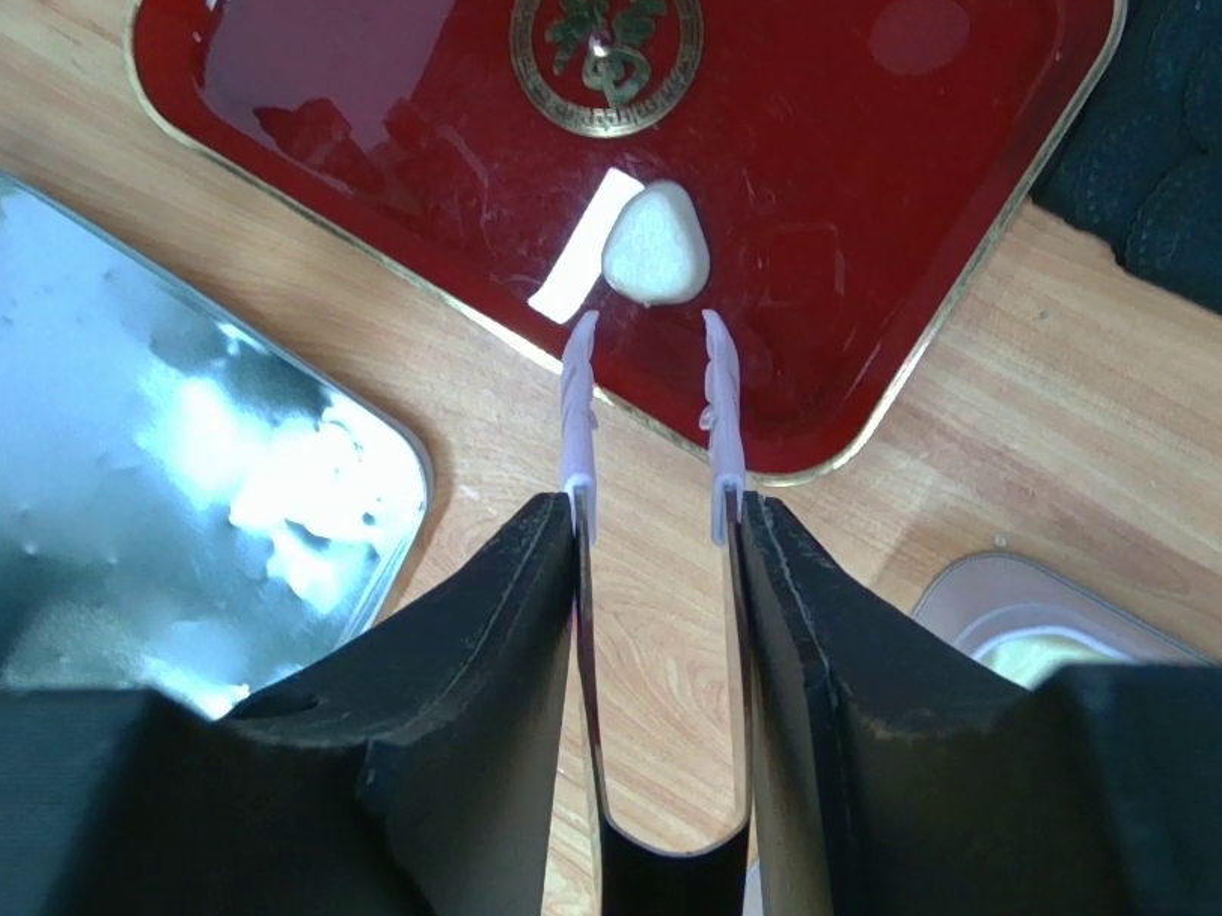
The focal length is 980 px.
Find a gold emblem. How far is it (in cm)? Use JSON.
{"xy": [607, 18], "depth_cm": 27.2}
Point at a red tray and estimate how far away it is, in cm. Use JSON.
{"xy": [855, 15], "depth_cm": 26.2}
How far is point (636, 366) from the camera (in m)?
0.28
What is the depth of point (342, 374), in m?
0.30
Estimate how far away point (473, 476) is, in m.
0.30
